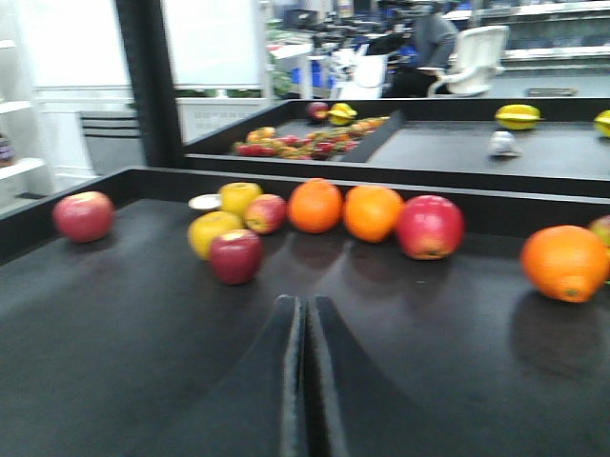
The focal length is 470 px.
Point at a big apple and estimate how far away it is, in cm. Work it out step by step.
Position in the image: (429, 226)
Opposite edges: (396, 227), (464, 227)
Size in the image = 464 - 396 = 68 px
Real size ≈ 9.9 cm
Depth = focal length × real size / size in the image = 470 × 9.9 / 68 = 68.4 cm
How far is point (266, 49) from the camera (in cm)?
166.8
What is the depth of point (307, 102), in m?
1.696
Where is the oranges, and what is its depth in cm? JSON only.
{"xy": [315, 205], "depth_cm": 79.6}
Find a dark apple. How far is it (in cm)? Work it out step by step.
Position in the image: (236, 255)
Opposite edges: (235, 230), (235, 285)
Size in the image = 285 - 230 = 55 px
Real size ≈ 7.9 cm
Depth = focal length × real size / size in the image = 470 × 7.9 / 55 = 67.5 cm
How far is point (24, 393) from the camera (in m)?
0.507
